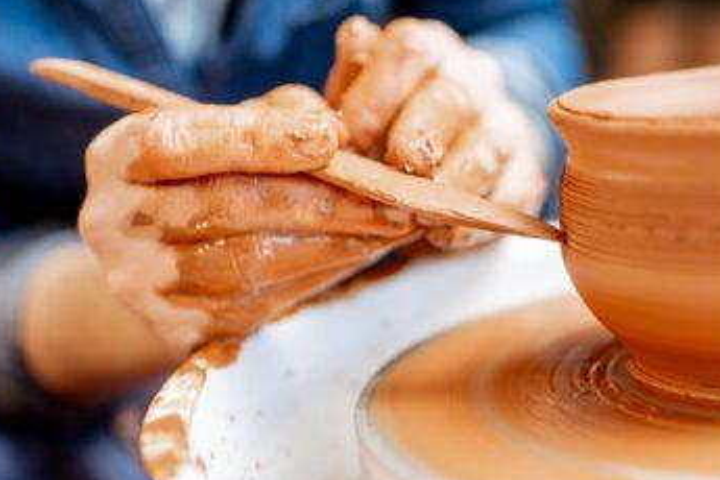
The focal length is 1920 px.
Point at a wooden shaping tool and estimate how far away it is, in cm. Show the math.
Position in the image: (334, 172)
Opposite edges: (34, 63), (560, 238)
Apparent span = sqrt((560 - 34)^2 + (238 - 63)^2) = 554 px
Real span ≈ 20.0 cm
Depth = focal length * real span / apparent span = 1920 * 20.0 / 554 = 69.3 cm
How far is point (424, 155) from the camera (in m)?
0.737
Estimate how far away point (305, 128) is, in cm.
68.1
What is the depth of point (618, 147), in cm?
63.9
